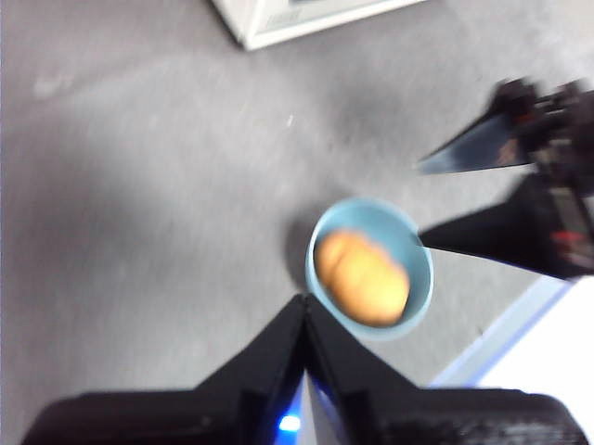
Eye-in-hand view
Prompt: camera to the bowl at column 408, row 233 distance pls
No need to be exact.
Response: About 40 centimetres

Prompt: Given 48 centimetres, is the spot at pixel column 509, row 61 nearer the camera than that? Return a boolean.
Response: False

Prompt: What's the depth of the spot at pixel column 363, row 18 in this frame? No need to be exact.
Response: About 55 centimetres

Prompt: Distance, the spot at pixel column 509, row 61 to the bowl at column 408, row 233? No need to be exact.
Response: About 39 centimetres

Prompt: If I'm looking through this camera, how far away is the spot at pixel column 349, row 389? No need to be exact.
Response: About 8 centimetres

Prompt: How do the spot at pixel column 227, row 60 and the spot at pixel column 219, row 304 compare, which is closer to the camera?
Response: The spot at pixel column 219, row 304

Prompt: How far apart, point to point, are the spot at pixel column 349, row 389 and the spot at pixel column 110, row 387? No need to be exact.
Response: About 30 centimetres

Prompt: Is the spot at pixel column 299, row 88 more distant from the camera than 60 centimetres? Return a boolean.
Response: False

